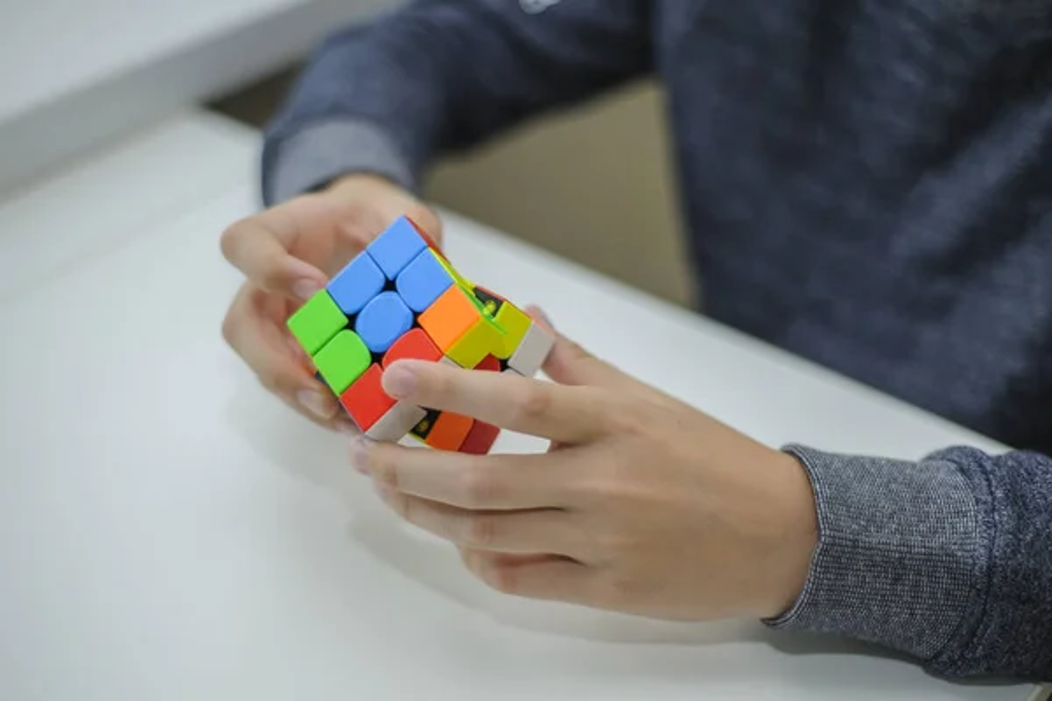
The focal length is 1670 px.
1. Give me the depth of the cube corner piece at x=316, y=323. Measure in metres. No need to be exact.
0.58 m
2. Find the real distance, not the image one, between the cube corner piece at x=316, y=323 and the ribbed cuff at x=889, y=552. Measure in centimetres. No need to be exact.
22 cm
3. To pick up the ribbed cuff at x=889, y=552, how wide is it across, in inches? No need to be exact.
3 in
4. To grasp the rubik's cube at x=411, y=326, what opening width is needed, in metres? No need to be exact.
0.07 m
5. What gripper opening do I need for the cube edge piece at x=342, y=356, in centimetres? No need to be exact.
2 cm
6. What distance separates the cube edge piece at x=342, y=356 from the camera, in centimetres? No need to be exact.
58 cm
